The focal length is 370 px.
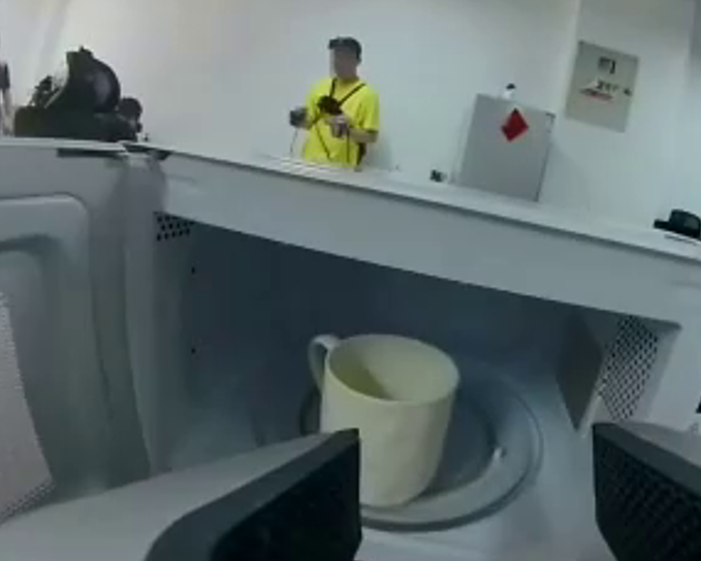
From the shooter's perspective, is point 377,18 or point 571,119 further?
point 377,18

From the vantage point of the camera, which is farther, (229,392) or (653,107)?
(653,107)

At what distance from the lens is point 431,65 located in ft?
8.138

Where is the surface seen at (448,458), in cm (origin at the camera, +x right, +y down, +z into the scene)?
(6.9, 14.1, 27.1)

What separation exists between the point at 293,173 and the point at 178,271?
118mm

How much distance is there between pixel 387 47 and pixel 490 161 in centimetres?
135.4

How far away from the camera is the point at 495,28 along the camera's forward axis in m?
2.263

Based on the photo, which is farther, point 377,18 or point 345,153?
point 377,18

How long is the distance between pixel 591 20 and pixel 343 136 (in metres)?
1.952

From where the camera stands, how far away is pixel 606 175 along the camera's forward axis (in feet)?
6.821

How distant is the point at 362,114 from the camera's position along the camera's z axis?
2.181 m

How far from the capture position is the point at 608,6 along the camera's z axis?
5.835ft

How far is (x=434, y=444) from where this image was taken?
22.6cm

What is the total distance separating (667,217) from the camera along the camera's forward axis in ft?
6.756

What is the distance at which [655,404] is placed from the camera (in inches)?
5.36

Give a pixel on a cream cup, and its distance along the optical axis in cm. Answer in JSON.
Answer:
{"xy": [392, 417], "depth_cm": 21.4}

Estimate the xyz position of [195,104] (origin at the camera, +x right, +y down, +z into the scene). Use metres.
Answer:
(-1.421, -1.472, 3.150)

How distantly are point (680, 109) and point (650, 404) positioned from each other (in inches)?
117.87
